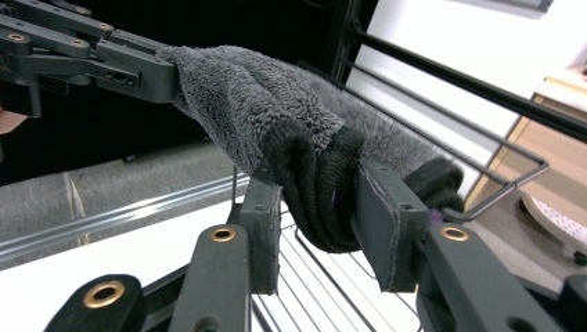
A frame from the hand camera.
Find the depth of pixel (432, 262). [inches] Depth: 2.6 inches.
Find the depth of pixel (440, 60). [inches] Depth: 49.7 inches.
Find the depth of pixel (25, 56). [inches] Depth: 5.1 inches.
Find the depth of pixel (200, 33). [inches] Depth: 42.9 inches.
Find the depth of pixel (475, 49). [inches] Depth: 45.3 inches.
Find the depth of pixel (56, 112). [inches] Depth: 40.2 inches.
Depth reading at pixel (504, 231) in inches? Its depth is about 56.2 inches.
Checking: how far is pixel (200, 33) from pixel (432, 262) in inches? Somewhere around 47.2 inches.
